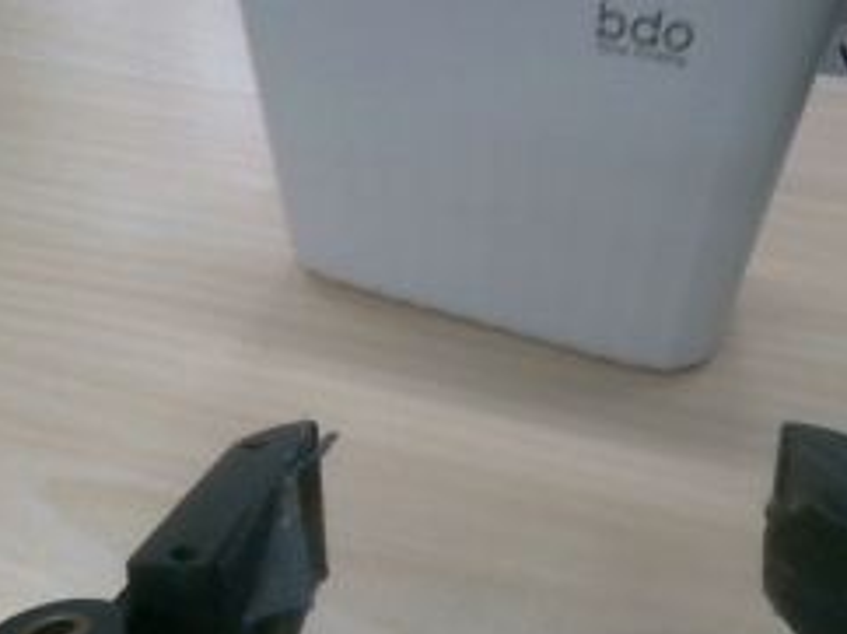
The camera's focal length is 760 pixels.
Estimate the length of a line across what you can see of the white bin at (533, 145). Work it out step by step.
Real span ≈ 14.1 cm
Edge pixels: (281, 185), (775, 185)
Apparent span = 775 - 281 = 494 px
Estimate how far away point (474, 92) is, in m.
0.18
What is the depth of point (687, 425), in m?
0.21
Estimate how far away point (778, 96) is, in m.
0.16
